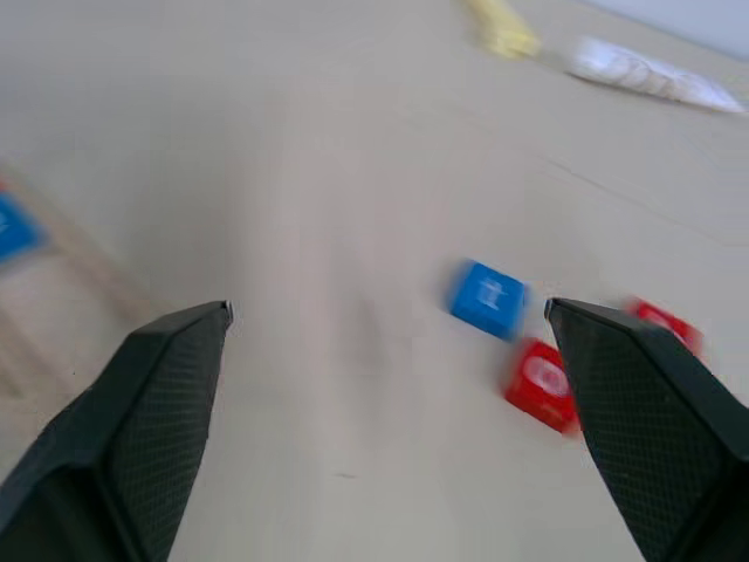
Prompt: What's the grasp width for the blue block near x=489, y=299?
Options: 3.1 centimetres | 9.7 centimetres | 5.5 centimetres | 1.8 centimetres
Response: 3.1 centimetres

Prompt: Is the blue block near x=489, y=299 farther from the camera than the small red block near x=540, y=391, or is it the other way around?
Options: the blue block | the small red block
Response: the blue block

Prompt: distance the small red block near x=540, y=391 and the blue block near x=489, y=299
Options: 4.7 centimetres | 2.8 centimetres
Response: 4.7 centimetres

